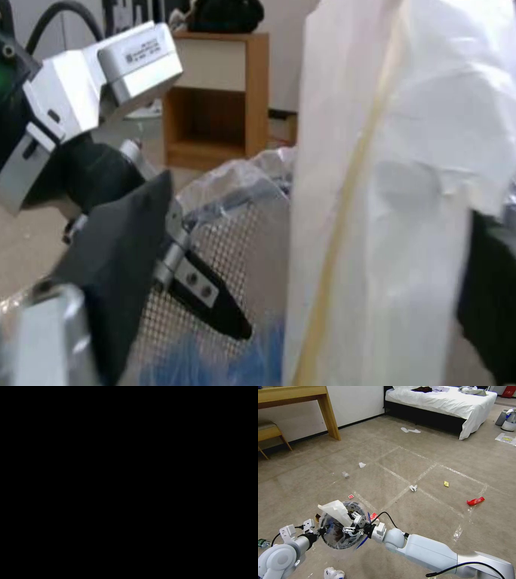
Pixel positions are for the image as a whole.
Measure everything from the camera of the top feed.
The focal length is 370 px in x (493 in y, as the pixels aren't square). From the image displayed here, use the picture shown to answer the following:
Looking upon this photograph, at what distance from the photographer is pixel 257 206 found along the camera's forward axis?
21.5cm

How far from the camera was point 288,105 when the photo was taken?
223.3 centimetres

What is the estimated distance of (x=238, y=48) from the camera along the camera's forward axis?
1386 millimetres

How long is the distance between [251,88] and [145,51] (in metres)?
1.277

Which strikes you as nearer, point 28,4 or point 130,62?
point 130,62

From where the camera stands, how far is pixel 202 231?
209 millimetres

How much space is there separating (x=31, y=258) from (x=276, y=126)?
4.669 ft

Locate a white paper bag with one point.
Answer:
(400, 185)

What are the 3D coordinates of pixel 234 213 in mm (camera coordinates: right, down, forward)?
(-14, 9, 212)

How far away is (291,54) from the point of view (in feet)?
7.105

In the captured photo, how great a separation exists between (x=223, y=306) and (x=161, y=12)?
2414mm

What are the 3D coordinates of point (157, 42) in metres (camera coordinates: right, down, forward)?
(-0.055, -0.063, 0.205)

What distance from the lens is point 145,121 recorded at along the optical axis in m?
2.076

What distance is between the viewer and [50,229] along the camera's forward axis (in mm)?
1183

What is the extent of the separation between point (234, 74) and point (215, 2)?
215mm

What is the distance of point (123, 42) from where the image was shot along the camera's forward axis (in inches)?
7.63

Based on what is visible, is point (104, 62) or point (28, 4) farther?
point (28, 4)
